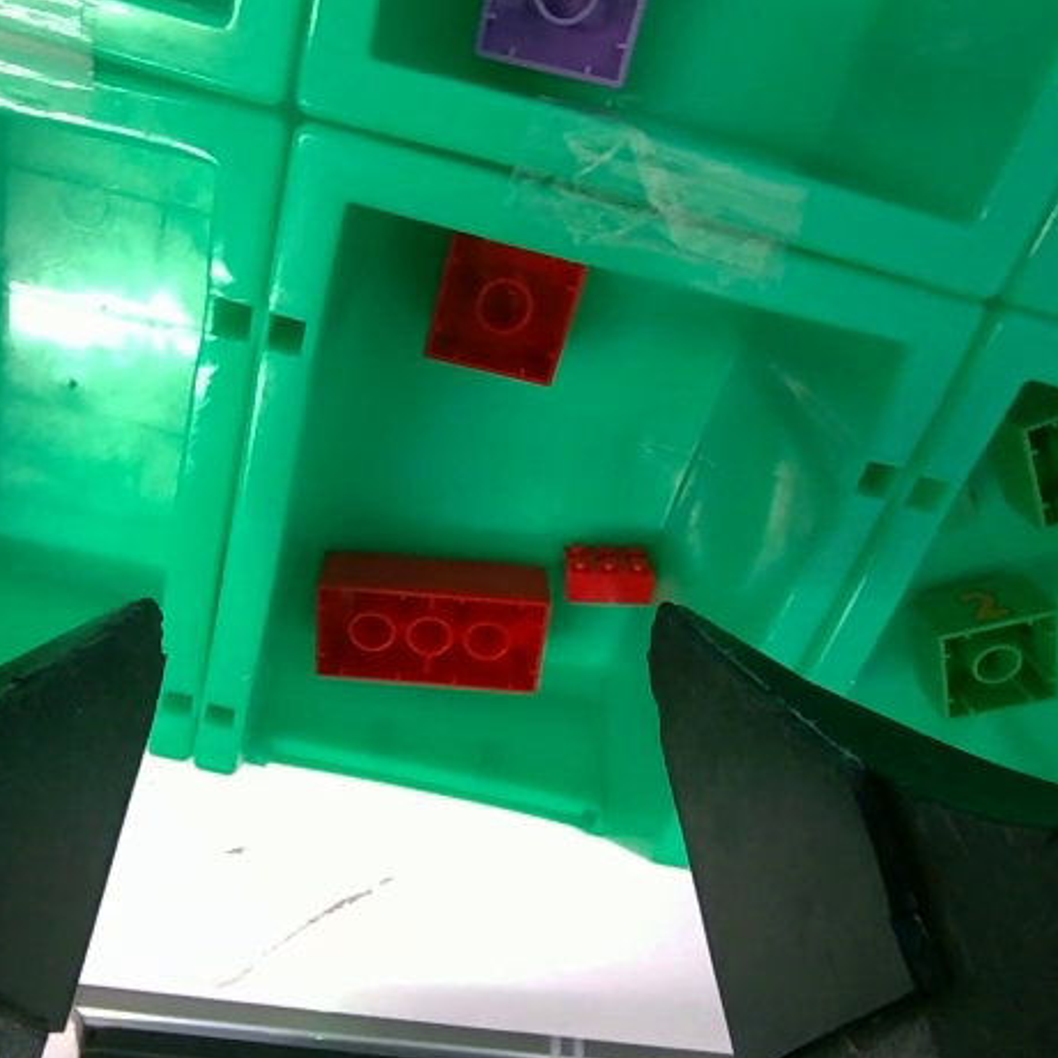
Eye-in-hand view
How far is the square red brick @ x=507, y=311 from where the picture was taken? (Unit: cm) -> 21.1 cm.
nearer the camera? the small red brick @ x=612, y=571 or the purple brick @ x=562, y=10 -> The purple brick.
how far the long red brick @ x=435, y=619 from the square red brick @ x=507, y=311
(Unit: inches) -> 3.5 in.
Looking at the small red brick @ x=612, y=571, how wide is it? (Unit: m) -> 0.016 m.
